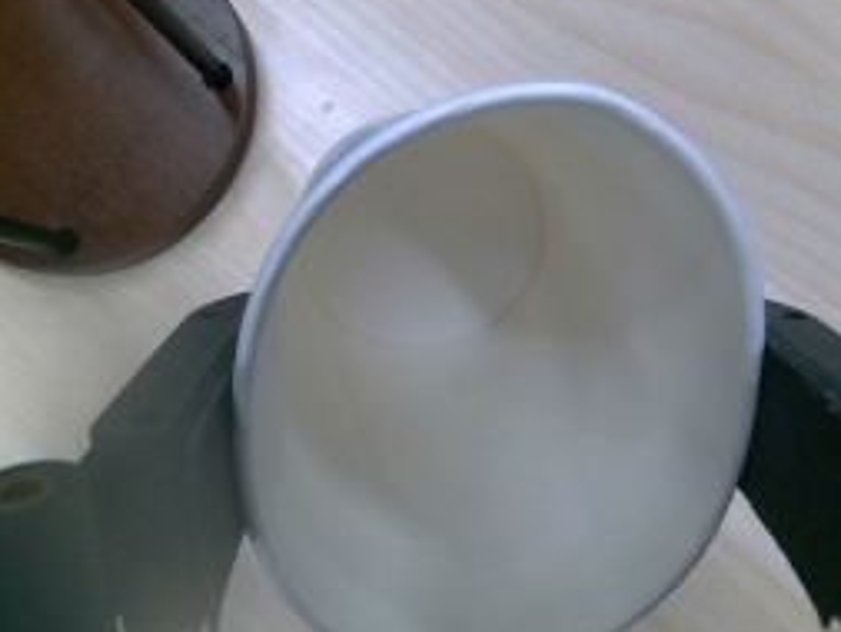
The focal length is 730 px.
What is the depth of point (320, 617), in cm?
8.0
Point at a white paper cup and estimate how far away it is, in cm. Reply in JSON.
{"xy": [503, 330], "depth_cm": 16.0}
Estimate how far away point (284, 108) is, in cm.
21.5
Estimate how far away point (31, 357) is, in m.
0.213
